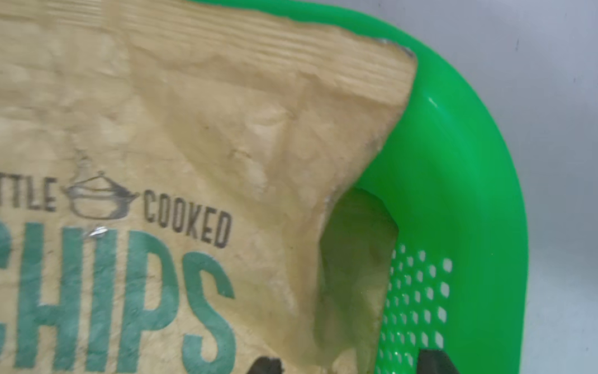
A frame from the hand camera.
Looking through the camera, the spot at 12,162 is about 134 millimeters away.
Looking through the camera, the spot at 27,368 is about 152 millimeters away.
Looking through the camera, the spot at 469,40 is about 202 millimeters away.
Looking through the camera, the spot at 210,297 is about 140 millimeters away.
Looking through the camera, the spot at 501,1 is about 201 millimeters away.
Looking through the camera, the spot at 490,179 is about 120 millimeters away.
